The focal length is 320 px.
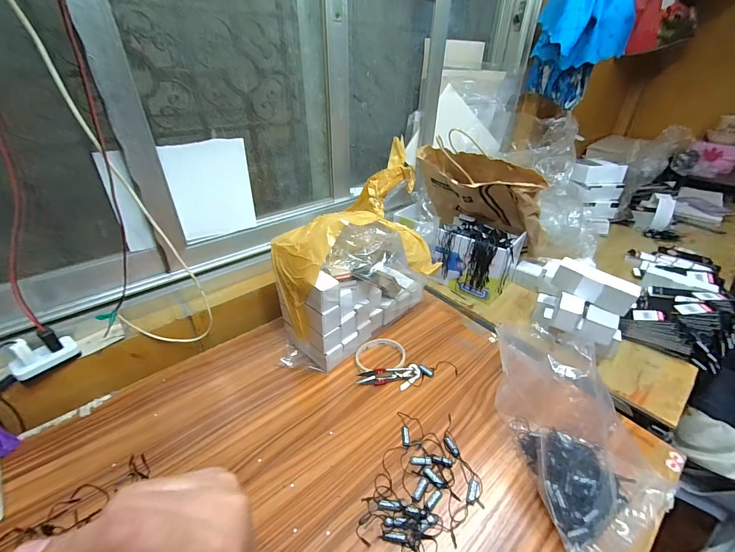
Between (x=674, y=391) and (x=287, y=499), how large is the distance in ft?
1.982

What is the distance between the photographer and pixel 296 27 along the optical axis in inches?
23.20

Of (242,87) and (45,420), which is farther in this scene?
(242,87)

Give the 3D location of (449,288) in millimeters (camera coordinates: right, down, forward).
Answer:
(189, 30, 741)

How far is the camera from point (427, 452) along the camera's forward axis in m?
0.446

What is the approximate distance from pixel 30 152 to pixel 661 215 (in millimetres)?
1494

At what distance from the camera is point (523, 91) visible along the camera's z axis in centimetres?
102.4

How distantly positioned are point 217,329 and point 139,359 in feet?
0.425

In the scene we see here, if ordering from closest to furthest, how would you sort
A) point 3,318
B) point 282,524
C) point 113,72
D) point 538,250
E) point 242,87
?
point 282,524
point 113,72
point 3,318
point 242,87
point 538,250

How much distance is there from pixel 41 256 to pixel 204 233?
0.220 m

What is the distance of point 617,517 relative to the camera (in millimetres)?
383

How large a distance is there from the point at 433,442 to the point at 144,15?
0.837m

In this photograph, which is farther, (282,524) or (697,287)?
(697,287)

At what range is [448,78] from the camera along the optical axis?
86.1 centimetres

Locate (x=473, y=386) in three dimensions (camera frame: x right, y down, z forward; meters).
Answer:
(0.177, 0.184, 0.535)

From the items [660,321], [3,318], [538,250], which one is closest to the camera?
[3,318]

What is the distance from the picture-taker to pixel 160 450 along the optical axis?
44.7 centimetres

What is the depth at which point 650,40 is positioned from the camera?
3.847 ft

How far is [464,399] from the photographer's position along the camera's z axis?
516 mm

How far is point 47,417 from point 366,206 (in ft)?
1.939

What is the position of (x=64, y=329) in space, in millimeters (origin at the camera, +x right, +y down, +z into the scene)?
(-482, 84, 511)

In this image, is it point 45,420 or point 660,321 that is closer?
point 45,420

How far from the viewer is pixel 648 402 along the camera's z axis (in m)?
0.499
